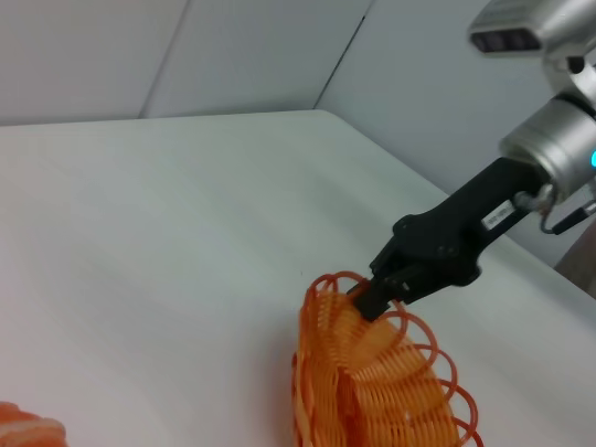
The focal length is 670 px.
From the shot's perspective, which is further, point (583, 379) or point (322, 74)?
point (322, 74)

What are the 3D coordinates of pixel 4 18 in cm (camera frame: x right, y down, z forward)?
(-19.1, -13.4, 43.4)

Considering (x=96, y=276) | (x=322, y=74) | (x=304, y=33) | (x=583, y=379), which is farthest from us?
(x=322, y=74)

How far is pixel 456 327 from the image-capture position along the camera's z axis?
590 mm

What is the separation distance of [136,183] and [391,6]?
1.653 ft

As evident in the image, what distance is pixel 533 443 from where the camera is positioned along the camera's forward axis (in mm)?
499

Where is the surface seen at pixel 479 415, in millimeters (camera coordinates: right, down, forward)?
(130, 138, 493)

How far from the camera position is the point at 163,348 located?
38.6 cm

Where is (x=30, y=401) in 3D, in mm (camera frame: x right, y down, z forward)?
(-125, 83, 314)

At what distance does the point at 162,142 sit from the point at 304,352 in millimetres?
288

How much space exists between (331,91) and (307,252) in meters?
0.44

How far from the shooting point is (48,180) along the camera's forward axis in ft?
1.53

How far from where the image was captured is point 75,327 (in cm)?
36.6

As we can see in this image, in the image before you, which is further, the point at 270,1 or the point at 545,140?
the point at 270,1

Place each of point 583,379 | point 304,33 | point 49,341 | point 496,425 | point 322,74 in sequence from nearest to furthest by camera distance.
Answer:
point 49,341
point 496,425
point 583,379
point 304,33
point 322,74

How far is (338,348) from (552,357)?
11.66 inches

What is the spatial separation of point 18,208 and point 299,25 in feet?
1.45

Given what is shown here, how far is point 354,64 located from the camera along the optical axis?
92.2 centimetres

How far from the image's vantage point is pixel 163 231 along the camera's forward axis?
486mm

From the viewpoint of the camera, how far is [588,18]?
0.37 meters

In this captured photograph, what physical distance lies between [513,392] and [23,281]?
0.38 m

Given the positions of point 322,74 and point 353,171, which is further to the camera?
point 322,74

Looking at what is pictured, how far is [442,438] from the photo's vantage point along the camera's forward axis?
39.1cm
